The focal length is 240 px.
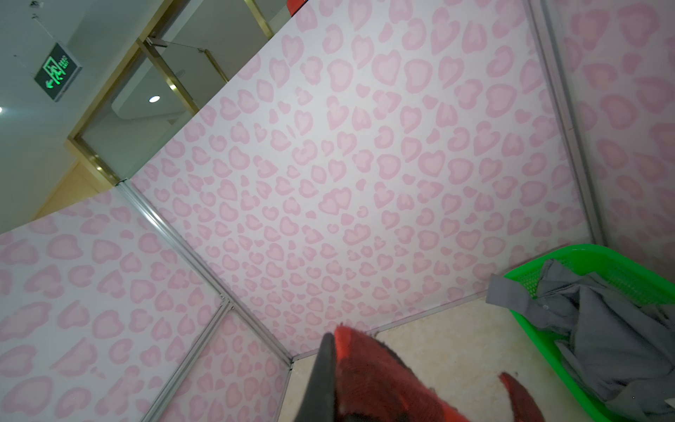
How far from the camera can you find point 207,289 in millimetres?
932

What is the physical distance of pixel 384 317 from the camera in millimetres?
922

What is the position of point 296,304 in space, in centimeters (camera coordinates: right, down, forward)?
(-15.8, 35.2, 96.4)

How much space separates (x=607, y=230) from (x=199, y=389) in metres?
1.287

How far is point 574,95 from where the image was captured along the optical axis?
525mm

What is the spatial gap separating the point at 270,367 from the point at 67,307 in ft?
2.331

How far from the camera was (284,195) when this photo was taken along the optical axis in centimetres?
78.3

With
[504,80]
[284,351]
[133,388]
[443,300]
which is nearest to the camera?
[504,80]

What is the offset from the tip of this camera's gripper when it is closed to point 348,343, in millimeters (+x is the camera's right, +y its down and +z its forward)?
(6, -7, -10)

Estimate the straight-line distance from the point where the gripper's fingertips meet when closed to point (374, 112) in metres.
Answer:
0.633

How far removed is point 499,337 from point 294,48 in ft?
2.986

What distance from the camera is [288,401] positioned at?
2.957 feet

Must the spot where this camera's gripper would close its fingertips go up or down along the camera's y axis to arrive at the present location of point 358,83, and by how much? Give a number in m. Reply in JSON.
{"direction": "up", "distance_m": 0.366}

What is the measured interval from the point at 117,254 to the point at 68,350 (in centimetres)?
25.4

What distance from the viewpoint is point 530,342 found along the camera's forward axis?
0.602m

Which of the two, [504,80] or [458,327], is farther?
[458,327]

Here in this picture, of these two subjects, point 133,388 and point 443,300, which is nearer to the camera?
point 133,388

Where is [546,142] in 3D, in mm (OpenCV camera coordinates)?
(535, -166, 599)

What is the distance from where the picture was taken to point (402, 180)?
0.701 m

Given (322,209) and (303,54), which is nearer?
(303,54)

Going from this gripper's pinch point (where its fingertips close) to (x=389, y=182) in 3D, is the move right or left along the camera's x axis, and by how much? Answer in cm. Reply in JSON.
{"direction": "right", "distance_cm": 16.4}

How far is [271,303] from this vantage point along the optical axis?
985 mm

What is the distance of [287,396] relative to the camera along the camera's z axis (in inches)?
36.37

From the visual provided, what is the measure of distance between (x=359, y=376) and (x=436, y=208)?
71.5 cm

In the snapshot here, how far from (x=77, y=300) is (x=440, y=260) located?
41.25 inches

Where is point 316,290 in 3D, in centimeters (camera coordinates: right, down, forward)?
(-7.5, 28.4, 92.0)

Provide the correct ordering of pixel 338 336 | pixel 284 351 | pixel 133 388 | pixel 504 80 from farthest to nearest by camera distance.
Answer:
pixel 284 351
pixel 133 388
pixel 504 80
pixel 338 336
